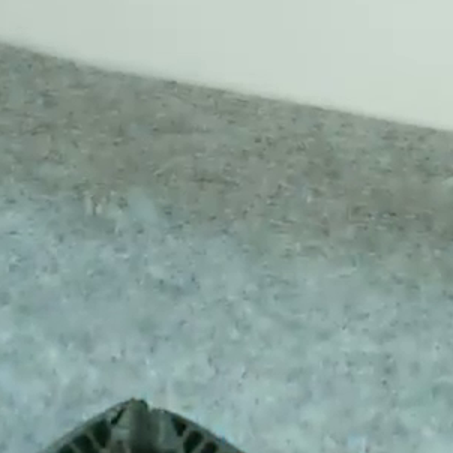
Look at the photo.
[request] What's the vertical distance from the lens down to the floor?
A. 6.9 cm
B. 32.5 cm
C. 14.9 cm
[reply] C.
